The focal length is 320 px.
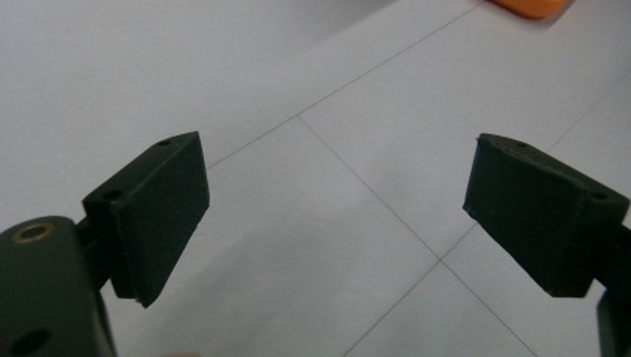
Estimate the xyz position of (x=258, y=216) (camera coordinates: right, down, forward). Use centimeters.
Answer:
(-2.4, 1.6, 13.4)

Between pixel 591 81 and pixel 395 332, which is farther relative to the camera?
pixel 591 81

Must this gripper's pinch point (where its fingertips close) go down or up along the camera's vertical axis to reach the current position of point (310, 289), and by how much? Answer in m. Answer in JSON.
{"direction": "down", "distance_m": 0.046}

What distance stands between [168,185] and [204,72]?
113 mm

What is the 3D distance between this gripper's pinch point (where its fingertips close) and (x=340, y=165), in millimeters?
41

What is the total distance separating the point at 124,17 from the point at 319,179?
0.158 meters

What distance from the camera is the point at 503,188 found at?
0.081m

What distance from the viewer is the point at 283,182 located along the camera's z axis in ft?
0.467

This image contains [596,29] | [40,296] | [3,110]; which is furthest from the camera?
[596,29]

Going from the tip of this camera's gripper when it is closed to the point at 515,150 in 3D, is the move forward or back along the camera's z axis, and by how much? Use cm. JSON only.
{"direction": "back", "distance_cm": 2.9}

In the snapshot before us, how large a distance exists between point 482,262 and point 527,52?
140 millimetres

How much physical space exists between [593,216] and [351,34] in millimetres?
165

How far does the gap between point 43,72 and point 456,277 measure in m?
0.222

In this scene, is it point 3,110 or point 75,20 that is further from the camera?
point 75,20

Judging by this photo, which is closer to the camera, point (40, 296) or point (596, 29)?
point (40, 296)

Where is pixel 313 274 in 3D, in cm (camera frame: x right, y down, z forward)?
(-0.1, 3.7, 12.4)

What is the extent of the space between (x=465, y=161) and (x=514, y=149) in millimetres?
76

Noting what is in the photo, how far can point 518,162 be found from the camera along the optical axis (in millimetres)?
76

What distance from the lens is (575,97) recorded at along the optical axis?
0.176 m

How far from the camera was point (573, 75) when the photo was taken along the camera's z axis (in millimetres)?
185

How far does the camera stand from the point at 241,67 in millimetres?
175

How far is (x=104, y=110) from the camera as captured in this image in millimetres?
157

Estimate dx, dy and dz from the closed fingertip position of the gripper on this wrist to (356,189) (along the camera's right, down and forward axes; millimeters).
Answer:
(13, 9, 35)

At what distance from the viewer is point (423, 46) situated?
191mm

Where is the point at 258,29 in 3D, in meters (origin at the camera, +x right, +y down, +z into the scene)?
(-0.034, -0.089, 0.191)

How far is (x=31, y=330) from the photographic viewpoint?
0.043 m

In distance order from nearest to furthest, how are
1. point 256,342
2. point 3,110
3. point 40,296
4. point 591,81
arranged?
point 40,296
point 256,342
point 3,110
point 591,81
